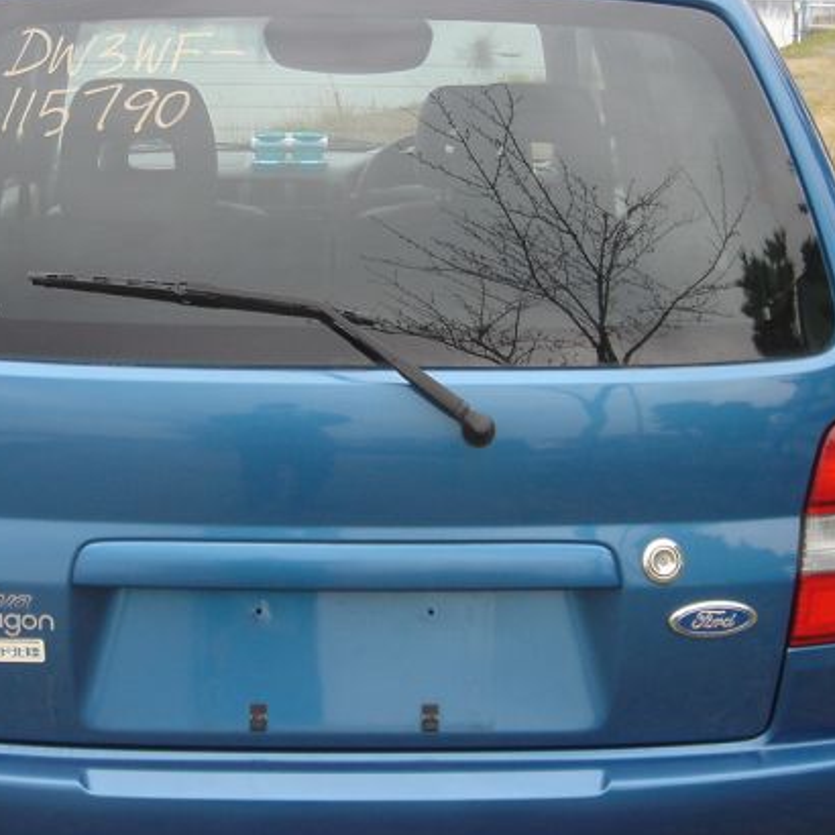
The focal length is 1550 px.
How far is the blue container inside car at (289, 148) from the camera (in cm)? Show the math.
Endpoints: (251, 151), (329, 149)
Real size ~ 13.4 cm
Size in pixels = sqrt((329 - 251)**2 + (151 - 149)**2) = 78 px
Depth = focal length * real size / size in pixels = 1550 * 13.4 / 78 = 266.3 cm
